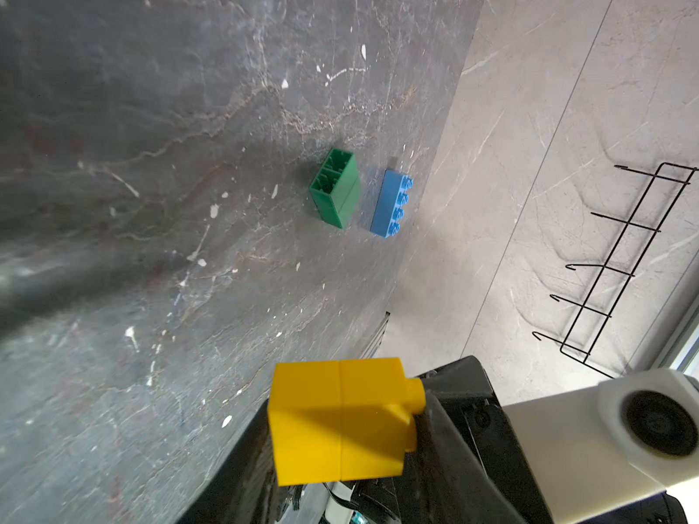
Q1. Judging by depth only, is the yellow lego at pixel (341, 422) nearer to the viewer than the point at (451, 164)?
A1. Yes

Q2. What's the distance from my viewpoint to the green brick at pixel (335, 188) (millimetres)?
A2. Roughly 170 mm.

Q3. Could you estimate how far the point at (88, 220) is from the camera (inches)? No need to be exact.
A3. It's 3 in away.

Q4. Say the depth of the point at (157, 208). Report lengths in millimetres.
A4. Approximately 93 mm.

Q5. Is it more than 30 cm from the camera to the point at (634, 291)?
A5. Yes

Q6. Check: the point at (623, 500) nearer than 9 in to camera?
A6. Yes

